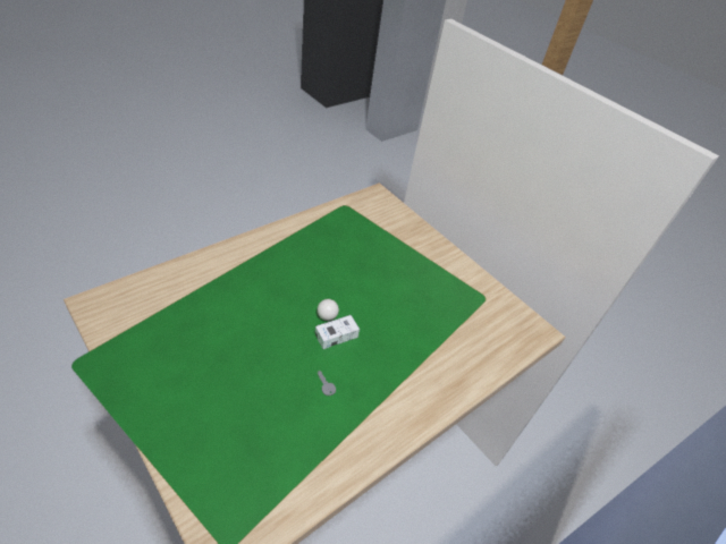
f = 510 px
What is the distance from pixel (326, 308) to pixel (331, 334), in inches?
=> 2.1in
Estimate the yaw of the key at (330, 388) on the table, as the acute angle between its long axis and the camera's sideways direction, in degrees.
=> 62 deg
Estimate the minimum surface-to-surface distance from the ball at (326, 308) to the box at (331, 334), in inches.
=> 0.5in
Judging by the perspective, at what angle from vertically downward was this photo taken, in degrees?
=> 45 deg
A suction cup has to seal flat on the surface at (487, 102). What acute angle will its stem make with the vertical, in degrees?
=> 90 deg
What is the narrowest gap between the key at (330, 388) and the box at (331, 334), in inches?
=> 1.9in
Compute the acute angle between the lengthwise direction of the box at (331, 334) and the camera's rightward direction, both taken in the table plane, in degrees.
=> 28 deg
